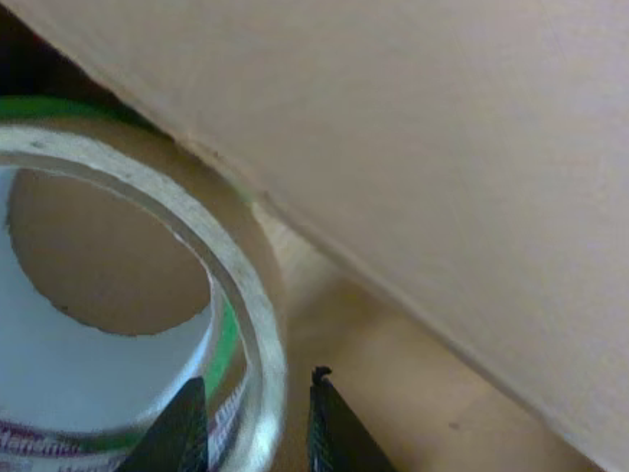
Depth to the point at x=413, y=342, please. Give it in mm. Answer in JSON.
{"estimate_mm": 166}
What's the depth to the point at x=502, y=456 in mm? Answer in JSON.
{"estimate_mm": 165}
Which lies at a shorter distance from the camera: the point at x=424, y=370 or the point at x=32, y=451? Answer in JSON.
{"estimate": "point at x=32, y=451"}
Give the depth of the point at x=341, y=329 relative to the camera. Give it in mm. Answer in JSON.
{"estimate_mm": 162}
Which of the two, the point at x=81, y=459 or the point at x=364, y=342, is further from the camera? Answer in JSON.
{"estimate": "point at x=364, y=342"}
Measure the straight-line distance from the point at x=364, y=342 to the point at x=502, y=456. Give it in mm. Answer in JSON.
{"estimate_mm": 59}
